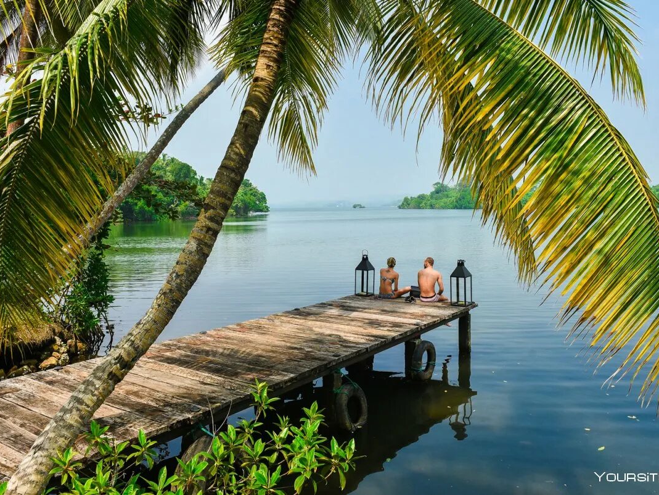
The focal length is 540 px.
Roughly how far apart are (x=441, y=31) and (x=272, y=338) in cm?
578

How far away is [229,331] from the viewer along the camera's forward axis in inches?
360

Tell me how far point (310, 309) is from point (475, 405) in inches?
149

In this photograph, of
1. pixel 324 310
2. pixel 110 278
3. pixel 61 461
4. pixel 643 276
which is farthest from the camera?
pixel 110 278

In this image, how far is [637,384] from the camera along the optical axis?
422 inches

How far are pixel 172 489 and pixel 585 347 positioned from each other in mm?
11533

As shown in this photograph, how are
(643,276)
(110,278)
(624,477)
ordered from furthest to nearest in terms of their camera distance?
(110,278)
(624,477)
(643,276)

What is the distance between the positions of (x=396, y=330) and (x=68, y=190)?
6.62 m

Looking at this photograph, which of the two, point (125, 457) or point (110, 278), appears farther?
point (110, 278)

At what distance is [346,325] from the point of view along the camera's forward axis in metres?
9.83

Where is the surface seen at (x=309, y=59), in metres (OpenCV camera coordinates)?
(-0.22, -2.06, 5.94)

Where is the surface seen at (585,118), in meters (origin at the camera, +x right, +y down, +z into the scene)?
(1.58, -0.80, 3.36)

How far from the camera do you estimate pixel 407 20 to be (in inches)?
190

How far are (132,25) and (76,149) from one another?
1230 millimetres

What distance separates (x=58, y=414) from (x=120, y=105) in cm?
232

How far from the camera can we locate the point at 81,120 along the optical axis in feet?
12.6

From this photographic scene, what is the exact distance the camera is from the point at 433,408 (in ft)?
31.8

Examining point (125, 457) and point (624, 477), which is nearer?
point (125, 457)

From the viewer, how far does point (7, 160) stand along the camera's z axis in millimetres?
3404

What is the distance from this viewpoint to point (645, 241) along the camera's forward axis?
9.74ft

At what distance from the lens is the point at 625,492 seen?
6672 millimetres

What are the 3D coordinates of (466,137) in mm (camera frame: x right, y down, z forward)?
(1225, -985, 4860)

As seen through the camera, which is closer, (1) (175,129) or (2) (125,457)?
(2) (125,457)
